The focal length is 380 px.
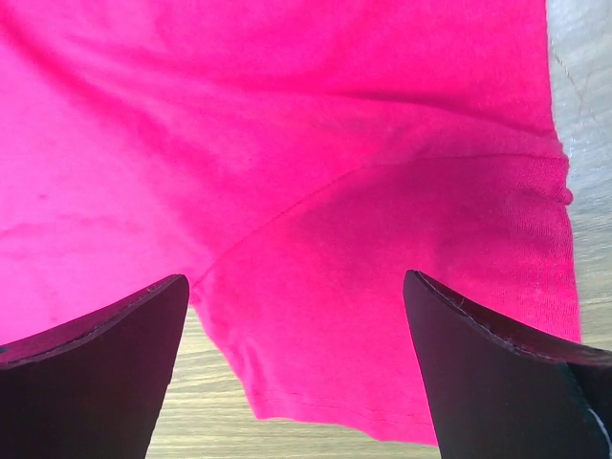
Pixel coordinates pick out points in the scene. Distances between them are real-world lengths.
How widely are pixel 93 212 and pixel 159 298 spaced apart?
153 millimetres

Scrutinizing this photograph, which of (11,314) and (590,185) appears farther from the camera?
(11,314)

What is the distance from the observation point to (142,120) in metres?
0.200

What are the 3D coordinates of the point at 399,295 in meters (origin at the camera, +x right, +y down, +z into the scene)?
(0.046, 0.031, 0.189)

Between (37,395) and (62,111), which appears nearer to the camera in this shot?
(37,395)

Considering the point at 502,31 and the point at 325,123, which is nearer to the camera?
the point at 502,31

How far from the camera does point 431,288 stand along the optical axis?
12.0cm

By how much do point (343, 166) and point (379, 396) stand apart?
0.135m

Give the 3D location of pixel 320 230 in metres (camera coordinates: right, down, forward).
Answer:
(0.007, -0.001, 0.191)

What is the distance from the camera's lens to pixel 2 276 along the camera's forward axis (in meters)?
0.300

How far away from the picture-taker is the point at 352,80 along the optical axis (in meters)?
0.158

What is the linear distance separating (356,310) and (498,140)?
107mm

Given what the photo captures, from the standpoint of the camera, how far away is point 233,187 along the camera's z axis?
0.198 meters

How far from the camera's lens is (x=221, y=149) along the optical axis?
0.629 ft

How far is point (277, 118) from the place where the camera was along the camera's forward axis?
0.175 m

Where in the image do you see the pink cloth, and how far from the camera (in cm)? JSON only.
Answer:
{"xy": [287, 115], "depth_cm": 17.2}

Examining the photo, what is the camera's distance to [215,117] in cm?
18.6

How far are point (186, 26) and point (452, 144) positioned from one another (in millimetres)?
131
